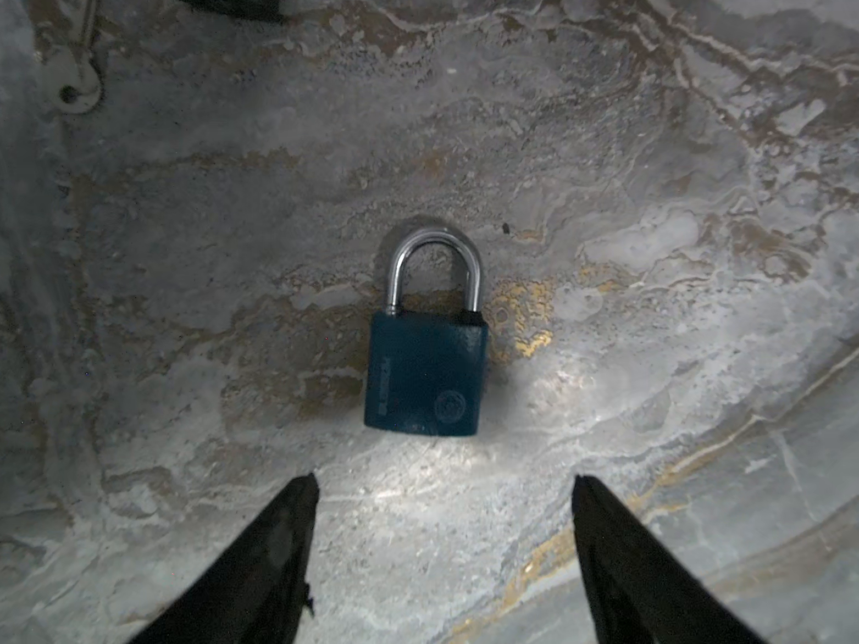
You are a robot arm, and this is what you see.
<question>Is the width of the small dark padlock too great for fingers that open to 0.017 metres?</question>
<answer>Yes.</answer>
<question>Image-space vertical direction of the shackle relative to the small dark padlock: up or down?</question>
<answer>Up.</answer>
